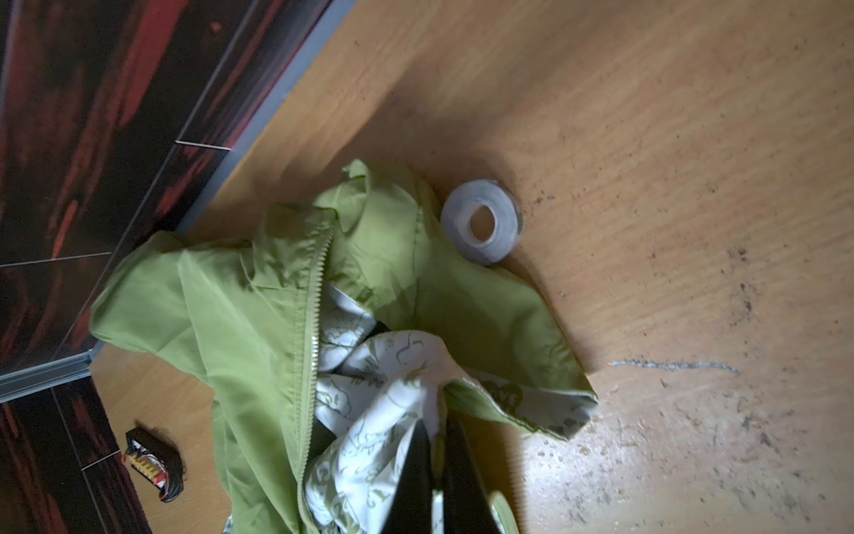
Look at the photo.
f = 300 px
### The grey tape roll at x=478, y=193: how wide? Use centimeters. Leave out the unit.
4.9

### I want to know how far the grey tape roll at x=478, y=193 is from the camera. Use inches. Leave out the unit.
7.8

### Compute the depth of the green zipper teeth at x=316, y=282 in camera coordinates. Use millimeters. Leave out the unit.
201

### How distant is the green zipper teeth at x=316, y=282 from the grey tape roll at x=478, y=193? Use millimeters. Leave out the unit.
123

